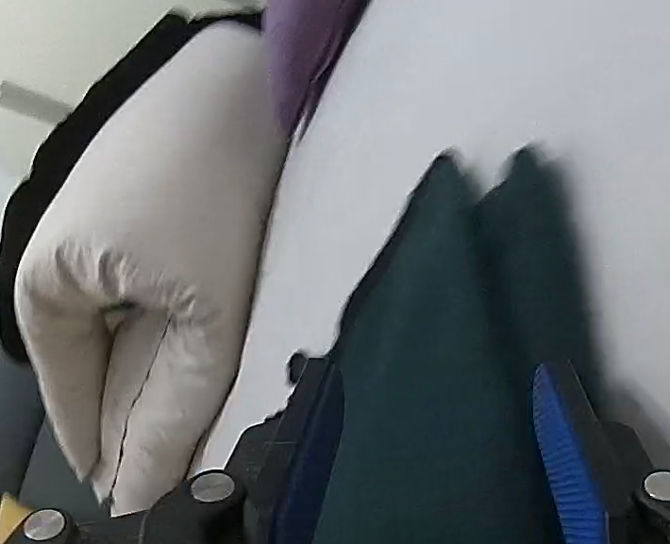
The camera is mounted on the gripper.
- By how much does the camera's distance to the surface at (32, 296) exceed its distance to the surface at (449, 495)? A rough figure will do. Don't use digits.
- Four hundred ninety-eight millimetres
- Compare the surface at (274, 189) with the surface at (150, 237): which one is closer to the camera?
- The surface at (150, 237)
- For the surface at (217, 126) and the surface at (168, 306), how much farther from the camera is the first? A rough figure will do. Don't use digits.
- Two hundred thirteen millimetres
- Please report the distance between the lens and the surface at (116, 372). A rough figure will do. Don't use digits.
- Eight hundred twenty-three millimetres
